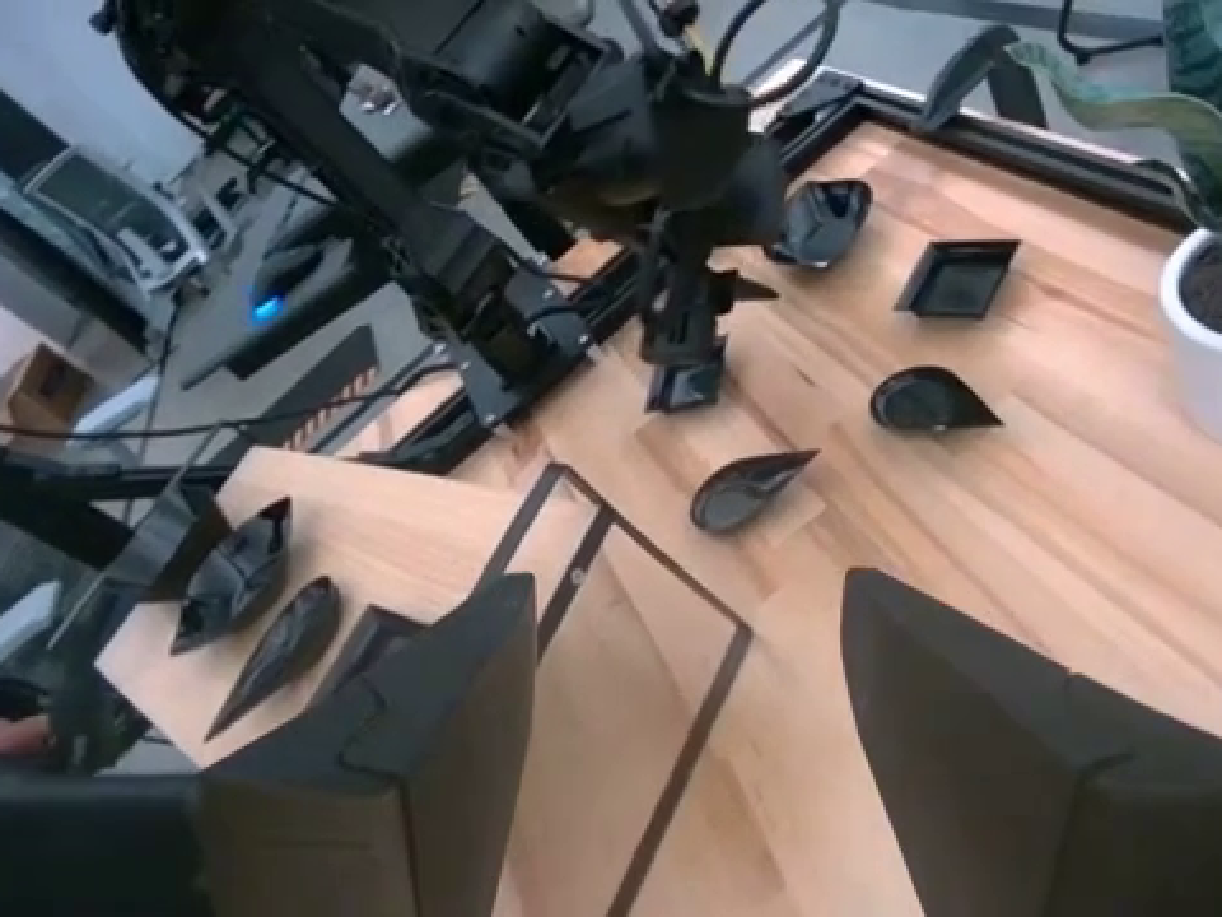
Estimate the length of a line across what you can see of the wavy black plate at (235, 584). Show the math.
True span ≈ 9.8 cm
Opposite edges: (171, 647), (288, 530)
Apparent span = √((288 - 171)² + (647 - 530)²) = 165 px
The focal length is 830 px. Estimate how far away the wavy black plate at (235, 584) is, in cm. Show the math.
Depth = focal length · true span / apparent span = 830 · 9.8 / 165 = 49.3 cm
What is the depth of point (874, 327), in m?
0.559
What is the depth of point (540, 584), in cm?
36.9
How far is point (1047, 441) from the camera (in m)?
0.437
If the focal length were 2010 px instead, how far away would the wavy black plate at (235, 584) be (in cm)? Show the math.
Depth = focal length · true span / apparent span = 2010 · 9.8 / 165 = 119.4 cm
